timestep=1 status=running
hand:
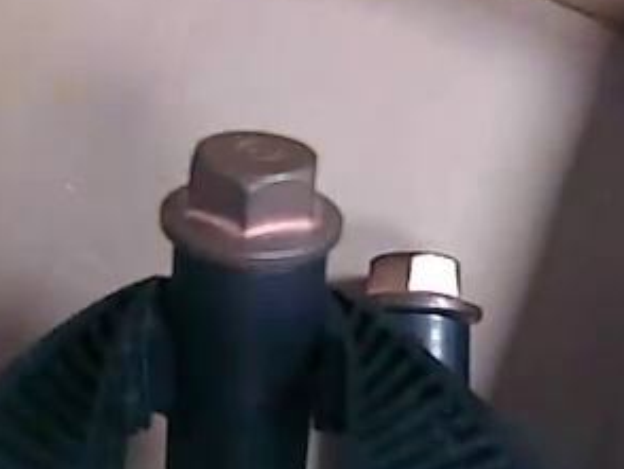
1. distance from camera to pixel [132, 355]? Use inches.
Pixel [132, 355] sits about 4.6 inches away.
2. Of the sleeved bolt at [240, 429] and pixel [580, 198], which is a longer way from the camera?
Probably pixel [580, 198].
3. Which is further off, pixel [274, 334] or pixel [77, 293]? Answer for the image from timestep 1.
Probably pixel [77, 293].
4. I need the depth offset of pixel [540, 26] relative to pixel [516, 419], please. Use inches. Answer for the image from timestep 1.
Pixel [540, 26] is 1.1 inches farther back.
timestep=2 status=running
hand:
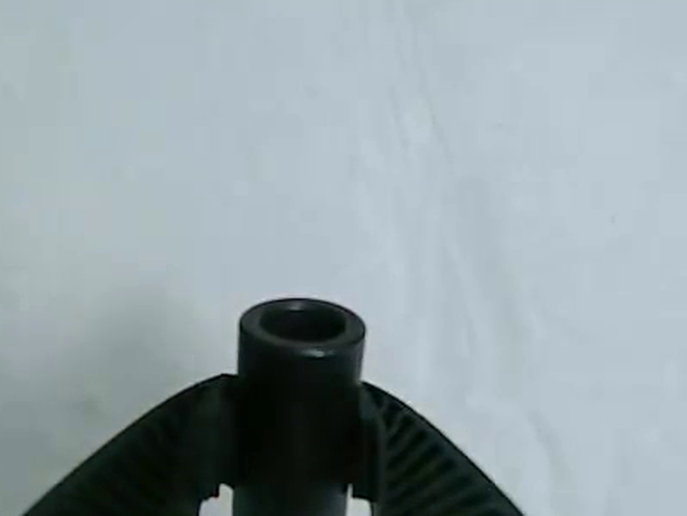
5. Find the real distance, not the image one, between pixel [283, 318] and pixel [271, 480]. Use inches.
roughly 1.1 inches
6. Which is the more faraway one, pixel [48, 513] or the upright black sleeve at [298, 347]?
Probably the upright black sleeve at [298, 347].
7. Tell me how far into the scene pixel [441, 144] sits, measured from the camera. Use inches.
Roughly 8.2 inches from the viewpoint.
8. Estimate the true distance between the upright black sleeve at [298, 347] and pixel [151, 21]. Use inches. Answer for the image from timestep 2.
5.7 inches
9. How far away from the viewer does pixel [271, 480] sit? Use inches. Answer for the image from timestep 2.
Roughly 4.9 inches from the viewpoint.
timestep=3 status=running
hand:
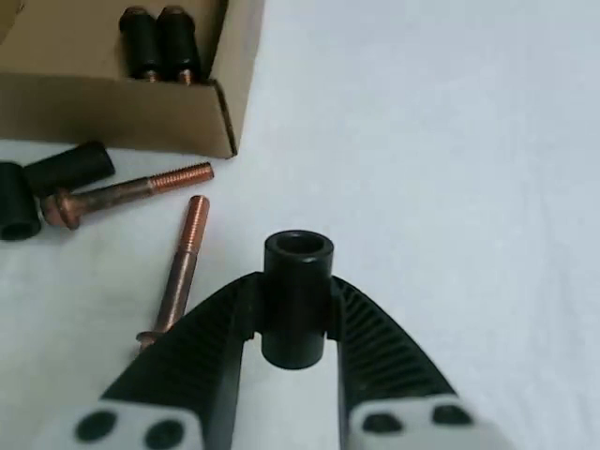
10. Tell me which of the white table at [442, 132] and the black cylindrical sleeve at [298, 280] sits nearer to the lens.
The black cylindrical sleeve, by the look of it.
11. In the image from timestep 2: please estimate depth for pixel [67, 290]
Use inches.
Around 7.8 inches.
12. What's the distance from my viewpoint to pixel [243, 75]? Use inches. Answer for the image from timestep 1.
7.2 inches, roughly.
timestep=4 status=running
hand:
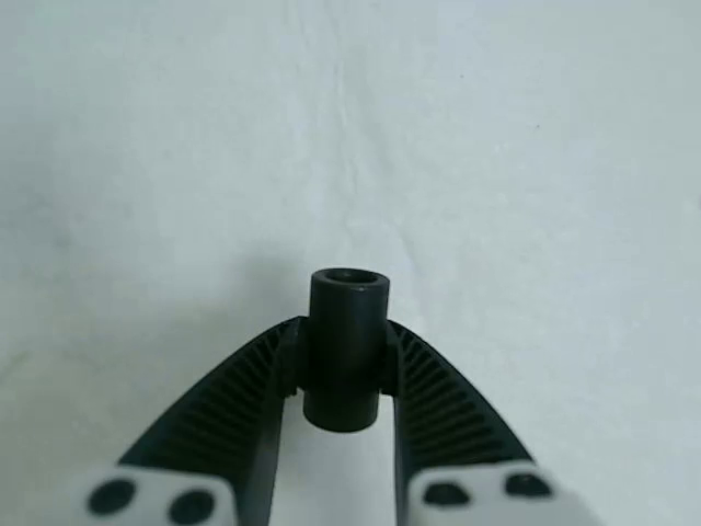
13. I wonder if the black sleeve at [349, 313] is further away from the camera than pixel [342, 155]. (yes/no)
No
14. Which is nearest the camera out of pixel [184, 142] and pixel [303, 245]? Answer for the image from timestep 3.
Pixel [303, 245], by the look of it.
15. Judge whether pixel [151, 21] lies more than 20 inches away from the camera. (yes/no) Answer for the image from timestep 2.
No
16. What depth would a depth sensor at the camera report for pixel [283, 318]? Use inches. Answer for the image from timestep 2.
Close to 5.2 inches.
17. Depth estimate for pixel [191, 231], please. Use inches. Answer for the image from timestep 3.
The camera is 7.5 inches from pixel [191, 231].
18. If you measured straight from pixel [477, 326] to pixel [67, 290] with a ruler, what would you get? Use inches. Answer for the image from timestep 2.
They're about 4.1 inches apart.
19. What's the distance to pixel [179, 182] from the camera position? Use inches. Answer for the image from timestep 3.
Somewhere near 7.9 inches.
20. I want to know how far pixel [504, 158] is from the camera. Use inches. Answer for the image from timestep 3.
Around 8.4 inches.
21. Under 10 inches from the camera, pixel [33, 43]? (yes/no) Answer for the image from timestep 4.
Yes
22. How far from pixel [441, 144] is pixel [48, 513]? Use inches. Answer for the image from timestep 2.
5.6 inches or so.
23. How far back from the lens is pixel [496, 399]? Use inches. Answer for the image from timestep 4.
5.8 inches from the camera.
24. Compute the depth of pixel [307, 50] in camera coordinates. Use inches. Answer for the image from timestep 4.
6.5 inches from the camera.
